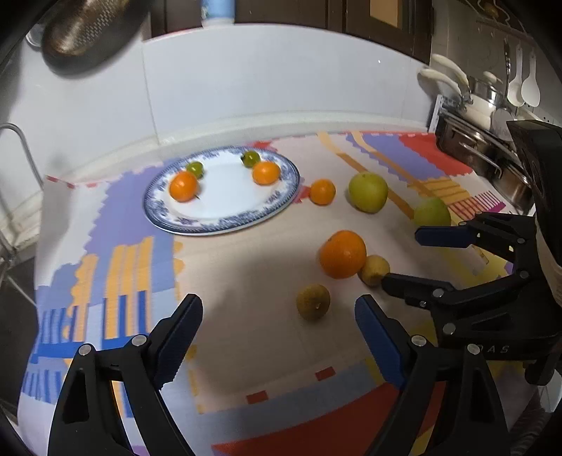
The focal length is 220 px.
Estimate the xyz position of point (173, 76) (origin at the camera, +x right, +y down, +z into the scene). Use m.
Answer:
(-0.173, -0.267, 0.248)

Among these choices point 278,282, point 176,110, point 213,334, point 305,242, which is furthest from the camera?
point 176,110

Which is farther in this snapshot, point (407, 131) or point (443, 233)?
point (407, 131)

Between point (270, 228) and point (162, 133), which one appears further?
point (162, 133)

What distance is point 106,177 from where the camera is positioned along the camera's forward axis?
11.85 inches

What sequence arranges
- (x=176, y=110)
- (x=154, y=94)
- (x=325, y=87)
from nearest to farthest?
1. (x=154, y=94)
2. (x=176, y=110)
3. (x=325, y=87)

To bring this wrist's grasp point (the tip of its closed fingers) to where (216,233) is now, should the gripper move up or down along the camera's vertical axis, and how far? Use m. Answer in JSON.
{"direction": "up", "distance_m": 0.040}

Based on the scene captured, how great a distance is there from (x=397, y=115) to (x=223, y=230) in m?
0.54

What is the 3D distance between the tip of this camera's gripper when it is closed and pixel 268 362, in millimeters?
54

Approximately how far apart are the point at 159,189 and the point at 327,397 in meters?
0.31

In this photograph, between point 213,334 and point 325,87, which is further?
point 325,87

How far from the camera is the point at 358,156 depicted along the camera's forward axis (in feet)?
1.20

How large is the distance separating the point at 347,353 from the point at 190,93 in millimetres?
413

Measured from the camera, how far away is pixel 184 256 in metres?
0.20

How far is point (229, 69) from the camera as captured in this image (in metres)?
0.28

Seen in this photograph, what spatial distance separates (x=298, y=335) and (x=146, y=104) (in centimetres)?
40.0

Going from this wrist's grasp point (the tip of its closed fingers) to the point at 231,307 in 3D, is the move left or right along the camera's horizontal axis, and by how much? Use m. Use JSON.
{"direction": "left", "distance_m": 0.038}

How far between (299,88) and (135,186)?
0.34 metres

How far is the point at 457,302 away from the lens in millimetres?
79

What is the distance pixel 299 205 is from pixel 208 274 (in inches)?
5.26

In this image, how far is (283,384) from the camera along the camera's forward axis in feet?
0.40

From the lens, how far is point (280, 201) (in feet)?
0.79

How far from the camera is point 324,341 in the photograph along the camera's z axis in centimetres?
14.5

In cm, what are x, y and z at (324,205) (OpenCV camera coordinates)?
(5.6, -4.0, 25.6)

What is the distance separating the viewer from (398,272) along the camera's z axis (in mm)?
187

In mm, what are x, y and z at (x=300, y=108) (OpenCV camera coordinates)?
(44, -257, 372)

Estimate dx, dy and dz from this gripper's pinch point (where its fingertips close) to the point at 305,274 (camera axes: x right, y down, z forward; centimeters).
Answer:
(2.4, -0.3, 5.8)
